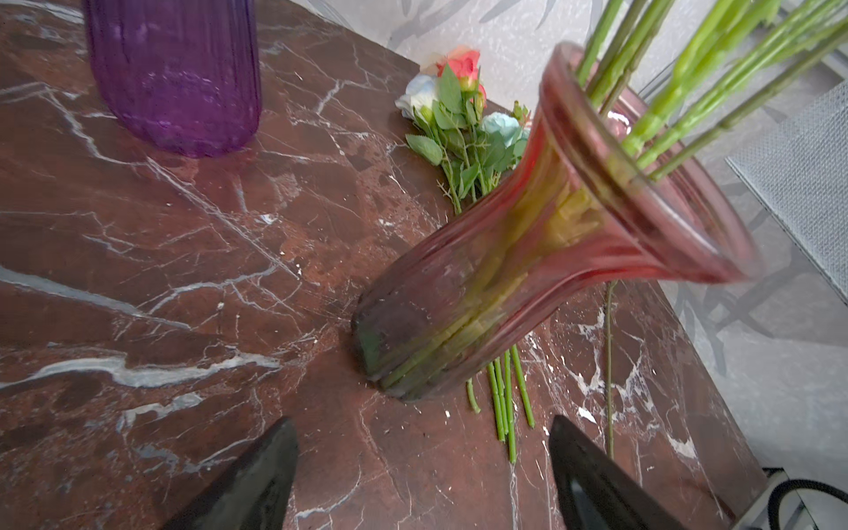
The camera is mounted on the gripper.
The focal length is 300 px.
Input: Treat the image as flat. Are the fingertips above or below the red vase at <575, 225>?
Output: below
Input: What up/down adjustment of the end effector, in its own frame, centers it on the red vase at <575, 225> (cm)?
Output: up 5.4 centimeters
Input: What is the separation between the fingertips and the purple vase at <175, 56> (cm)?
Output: 25.3 centimeters
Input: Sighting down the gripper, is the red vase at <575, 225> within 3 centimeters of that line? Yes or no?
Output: no
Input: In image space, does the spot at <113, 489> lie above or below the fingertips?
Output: below
